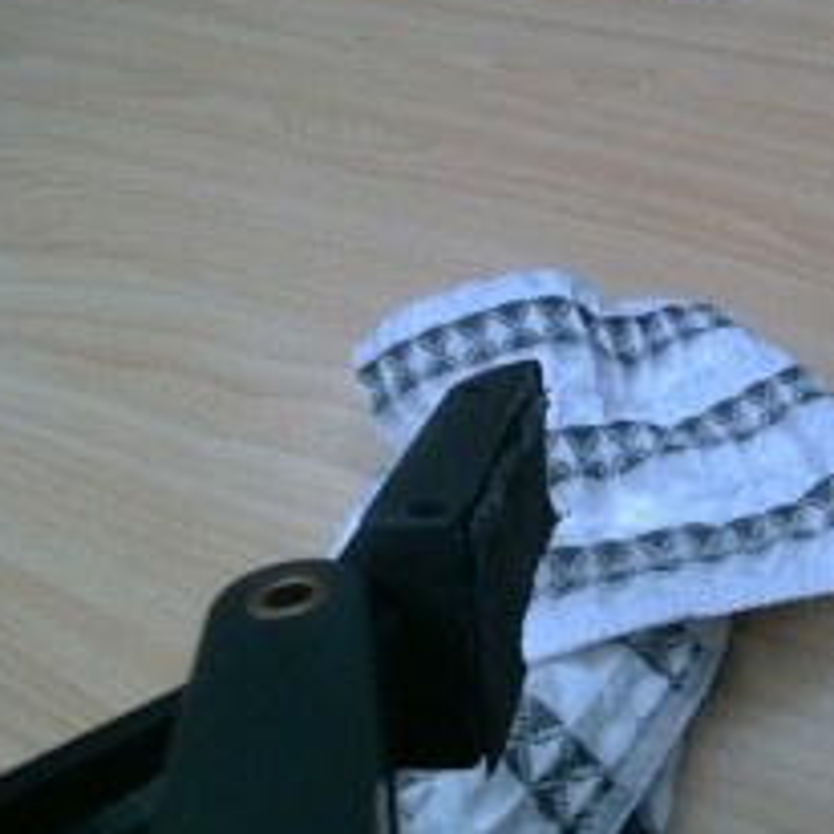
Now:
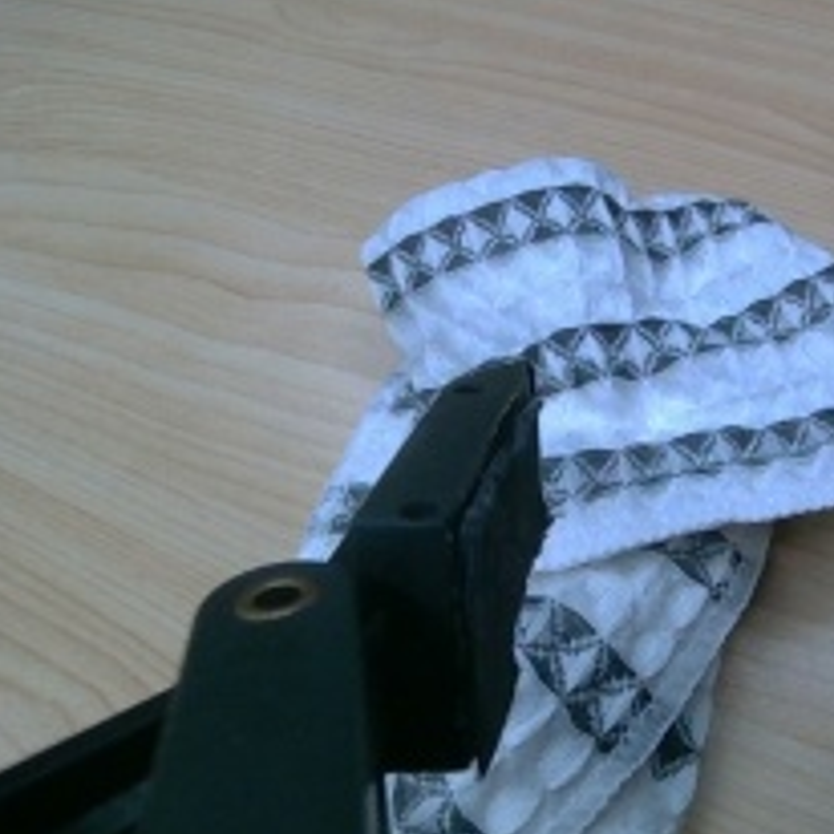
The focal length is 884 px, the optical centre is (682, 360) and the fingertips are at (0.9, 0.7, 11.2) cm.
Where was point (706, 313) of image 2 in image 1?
[672, 414]
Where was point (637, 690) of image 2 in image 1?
[600, 777]
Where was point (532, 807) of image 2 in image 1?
out of view
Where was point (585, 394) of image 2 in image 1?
[558, 493]
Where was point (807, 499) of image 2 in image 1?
[760, 594]
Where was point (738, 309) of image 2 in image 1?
[702, 410]
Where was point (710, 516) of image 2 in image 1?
[670, 610]
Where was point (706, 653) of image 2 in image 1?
[666, 741]
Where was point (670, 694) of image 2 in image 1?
[631, 780]
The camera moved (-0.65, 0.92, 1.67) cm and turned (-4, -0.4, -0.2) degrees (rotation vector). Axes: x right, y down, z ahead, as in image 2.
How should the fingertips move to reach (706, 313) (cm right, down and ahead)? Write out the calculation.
Match in image 1: (672, 414)
Lens distortion: small
With the camera's turn undone = (672, 414) rotated by (4, 0.4, 0.2) degrees = (678, 352)
Parallax in y = 352 - 313 = 39 px
Pixels from centre = 352 - 360 = -8 px
Depth = (focal length × move down - pixels from centre × move ahead) / parallax = (884 × 0.92 - (-8) × 1.67) / 39 = (813.28 - (-13.36)) / 39 = 826.64 / 39 = 21.2 cm
Right of the camera = (x - centre x) × depth / focal length = (706 - 682) × 21.2 / 884 = 0.6 cm
Down from the camera = (y - centre y) × depth / focal length = (313 - 360) × 21.2 / 884 = -1.1 cm
From the fingertips = (right, down, depth) - fingertips = (0.6, -1.1, 21.2) - (0.9, 0.7, 11.2) = (-0.3, -1.8, 10.0) cm
Is that point where the fingertips would close? no
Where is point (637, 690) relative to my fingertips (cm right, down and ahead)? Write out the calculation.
Match in image 1: (600, 777)
Lens distortion: small
With the camera's turn undone = (600, 777) rotated by (4, 0.4, 0.2) degrees = (607, 703)
Parallax in x = 607 - 637 = -30 px
Pixels from centre = 607 - 682 = -75 px
Depth = (focal length × move right - pixels from centre × move ahead) / parallax = (884 × (-0.65) - (-75) × 1.67) / (-30) = (-574.6 - (-125.25)) / (-30) = -449.35 / (-30) = 15.0 cm
Right of the camera = (x - centre x) × depth / focal length = (637 - 682) × 15.0 / 884 = -0.8 cm
Down from the camera = (y - centre y) × depth / focal length = (690 - 360) × 15.0 / 884 = 5.6 cm
From the fingertips = (right, down, depth) - fingertips = (-0.8, 5.6, 15.0) - (0.9, 0.7, 11.2) = (-1.7, 4.9, 3.8) cm
Is that point where the fingertips would close? no
